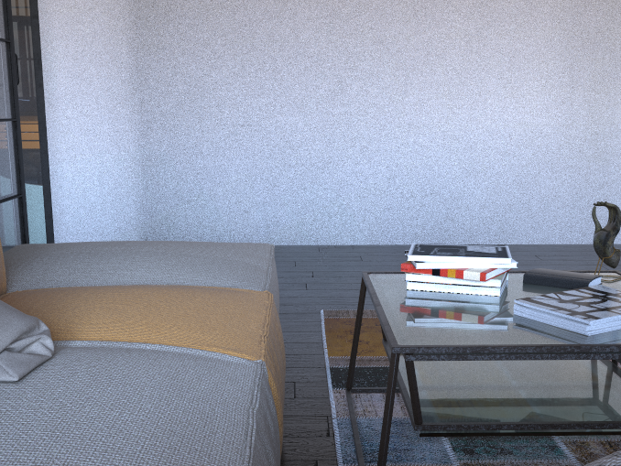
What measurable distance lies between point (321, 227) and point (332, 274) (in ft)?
3.07

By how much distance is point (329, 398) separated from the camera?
8.14ft

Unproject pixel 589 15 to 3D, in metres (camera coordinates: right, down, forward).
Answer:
(1.72, -1.34, 5.08)

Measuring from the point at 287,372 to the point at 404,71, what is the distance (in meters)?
2.87

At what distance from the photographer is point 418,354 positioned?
166cm

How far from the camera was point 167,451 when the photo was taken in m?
1.17

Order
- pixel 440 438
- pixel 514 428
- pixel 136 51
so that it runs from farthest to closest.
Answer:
pixel 136 51
pixel 440 438
pixel 514 428

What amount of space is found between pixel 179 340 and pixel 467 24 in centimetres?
387

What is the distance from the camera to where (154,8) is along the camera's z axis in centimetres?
502

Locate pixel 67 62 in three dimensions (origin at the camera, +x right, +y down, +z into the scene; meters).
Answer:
(-1.49, -1.04, 5.07)

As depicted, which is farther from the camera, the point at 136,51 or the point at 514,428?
the point at 136,51

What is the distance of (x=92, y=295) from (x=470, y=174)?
3.57 metres

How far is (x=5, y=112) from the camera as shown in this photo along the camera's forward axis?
3.99 meters

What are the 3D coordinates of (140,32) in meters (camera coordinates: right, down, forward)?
(-1.04, -1.22, 5.05)

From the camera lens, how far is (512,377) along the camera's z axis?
6.83 feet

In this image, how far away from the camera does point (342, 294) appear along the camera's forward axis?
3.88m

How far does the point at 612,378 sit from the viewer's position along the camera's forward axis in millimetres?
2073

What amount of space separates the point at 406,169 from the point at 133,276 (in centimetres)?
299

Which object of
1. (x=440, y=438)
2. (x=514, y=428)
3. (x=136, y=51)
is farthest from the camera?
(x=136, y=51)

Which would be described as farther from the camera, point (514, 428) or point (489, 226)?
point (489, 226)

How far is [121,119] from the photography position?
5124 mm

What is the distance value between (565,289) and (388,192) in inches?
122

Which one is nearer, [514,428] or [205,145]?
[514,428]
